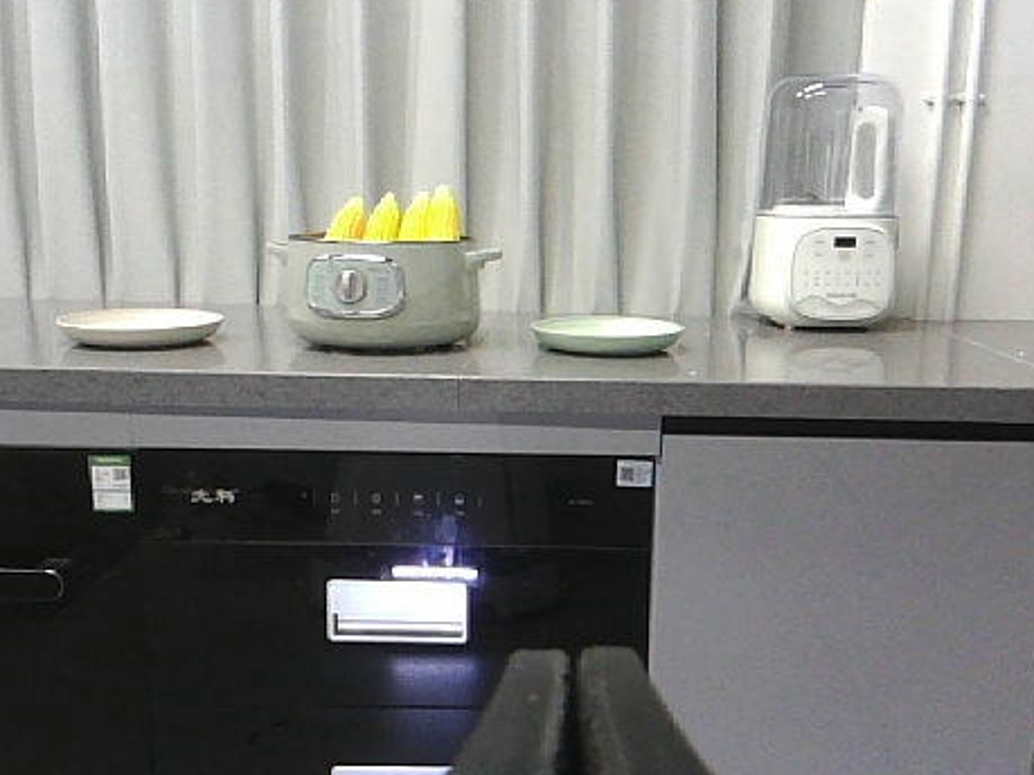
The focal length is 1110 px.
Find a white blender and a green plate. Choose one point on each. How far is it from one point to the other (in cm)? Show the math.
White blender: at (825, 235), depth ~ 161.6 cm
Green plate: at (613, 336), depth ~ 136.1 cm
Gap in the image plane ~ 35.7 cm
Depth gap = 161.6 - 136.1 = 25.5 cm
Straight-line distance = sqrt(gap in the image plane**2 + depth gap**2) = sqrt(35.7**2 + 25.5**2) = 43.9 cm
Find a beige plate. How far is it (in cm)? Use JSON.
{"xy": [129, 330], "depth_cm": 134.0}
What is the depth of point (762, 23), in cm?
173.4
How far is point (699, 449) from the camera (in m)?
1.262
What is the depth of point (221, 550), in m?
1.294
